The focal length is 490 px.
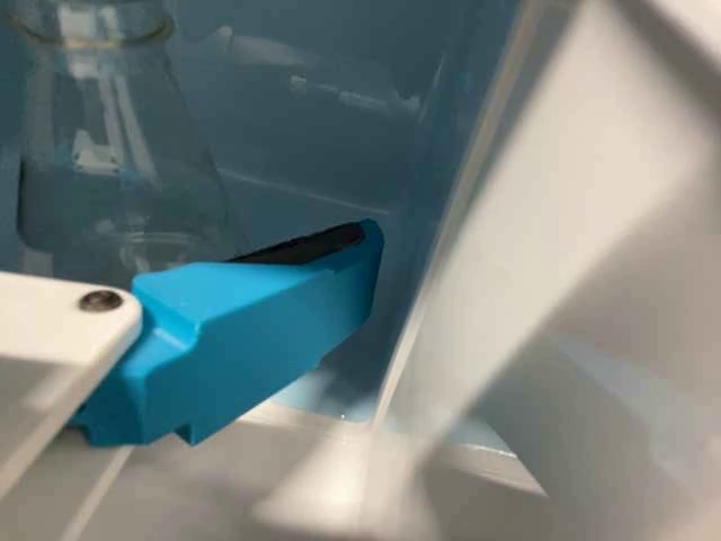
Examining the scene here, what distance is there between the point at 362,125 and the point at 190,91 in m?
0.084

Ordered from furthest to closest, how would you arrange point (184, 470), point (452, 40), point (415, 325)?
1. point (452, 40)
2. point (184, 470)
3. point (415, 325)

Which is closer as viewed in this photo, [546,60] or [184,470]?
[546,60]

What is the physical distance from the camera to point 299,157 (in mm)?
250

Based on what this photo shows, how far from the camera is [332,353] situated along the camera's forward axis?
19.2cm

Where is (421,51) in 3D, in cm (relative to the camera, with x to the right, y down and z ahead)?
(2.8, -9.3, 20.9)

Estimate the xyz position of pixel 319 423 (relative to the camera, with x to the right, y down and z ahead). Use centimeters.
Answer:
(-1.3, 5.3, 17.2)

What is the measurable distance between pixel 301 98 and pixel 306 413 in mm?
143

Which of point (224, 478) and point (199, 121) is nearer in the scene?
point (224, 478)

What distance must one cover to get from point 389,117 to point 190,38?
0.095 m

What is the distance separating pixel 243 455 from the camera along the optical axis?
0.161m

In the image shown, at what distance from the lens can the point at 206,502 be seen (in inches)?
5.91

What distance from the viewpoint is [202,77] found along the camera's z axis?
232mm

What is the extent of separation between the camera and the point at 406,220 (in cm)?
23.9

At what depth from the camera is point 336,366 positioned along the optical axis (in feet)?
0.617

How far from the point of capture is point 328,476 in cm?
16.0

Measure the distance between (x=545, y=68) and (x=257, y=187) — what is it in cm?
20.7

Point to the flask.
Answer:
[107,145]
